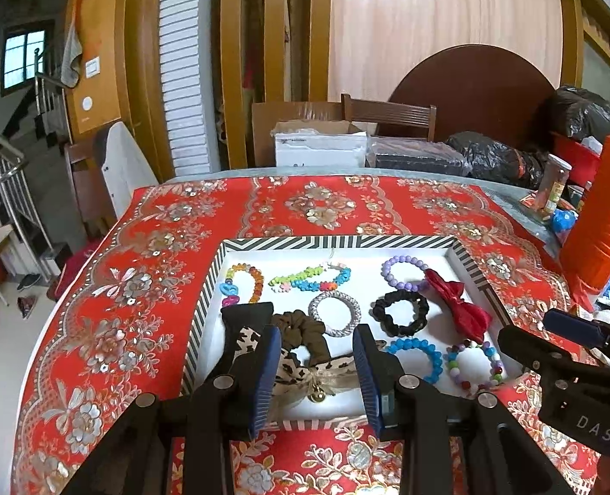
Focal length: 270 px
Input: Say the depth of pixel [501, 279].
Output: The camera is 32.5 centimeters from pixel [501, 279].
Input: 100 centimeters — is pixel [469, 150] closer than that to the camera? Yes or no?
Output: yes
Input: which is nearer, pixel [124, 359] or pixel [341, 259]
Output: The closer one is pixel [124, 359].
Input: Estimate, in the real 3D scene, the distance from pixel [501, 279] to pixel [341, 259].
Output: Close to 25.6 centimeters.
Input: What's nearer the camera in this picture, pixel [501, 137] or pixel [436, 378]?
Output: Pixel [436, 378], by the look of it.
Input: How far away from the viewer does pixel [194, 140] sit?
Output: About 104.0 centimeters from the camera.
